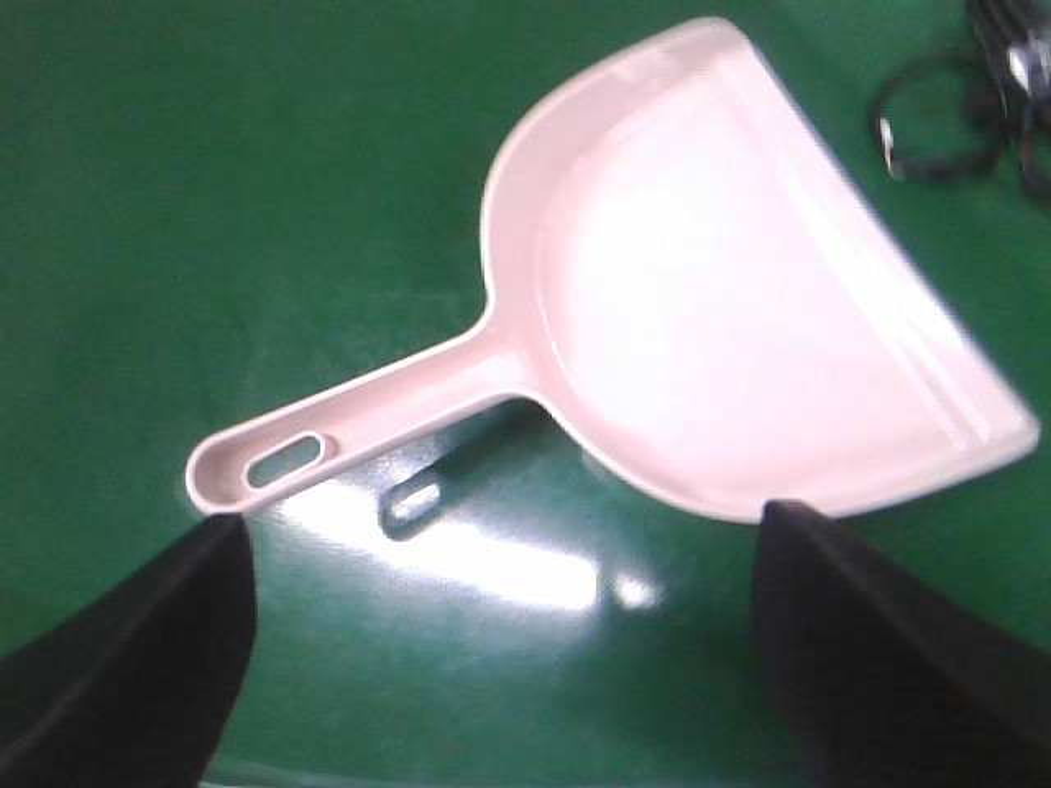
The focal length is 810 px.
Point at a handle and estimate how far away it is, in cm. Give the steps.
Pixel: (345, 426)
Edge pixels: (189, 491), (513, 353)
Size in pixels = √((513 - 189)² + (491 - 353)²) = 352 px
Real size ≈ 12.3 cm
Depth = focal length · real size / size in pixels = 810 · 12.3 / 352 = 28.3 cm
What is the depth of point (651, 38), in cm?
39.7
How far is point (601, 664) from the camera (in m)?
0.332
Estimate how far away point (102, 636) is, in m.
0.083
